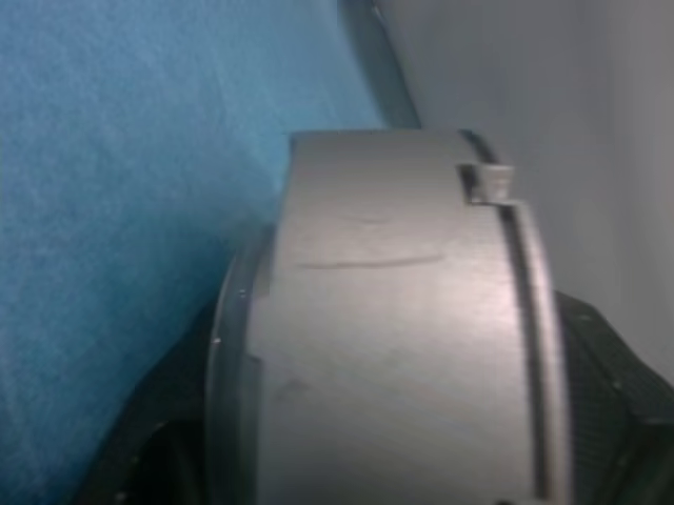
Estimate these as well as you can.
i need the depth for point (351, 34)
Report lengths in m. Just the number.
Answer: 0.357
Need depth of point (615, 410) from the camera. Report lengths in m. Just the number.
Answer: 0.062
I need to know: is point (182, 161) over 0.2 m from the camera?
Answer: No.
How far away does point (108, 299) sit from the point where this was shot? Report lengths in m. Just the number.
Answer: 0.083
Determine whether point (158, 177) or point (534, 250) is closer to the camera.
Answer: point (534, 250)
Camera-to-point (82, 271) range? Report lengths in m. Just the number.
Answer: 0.080
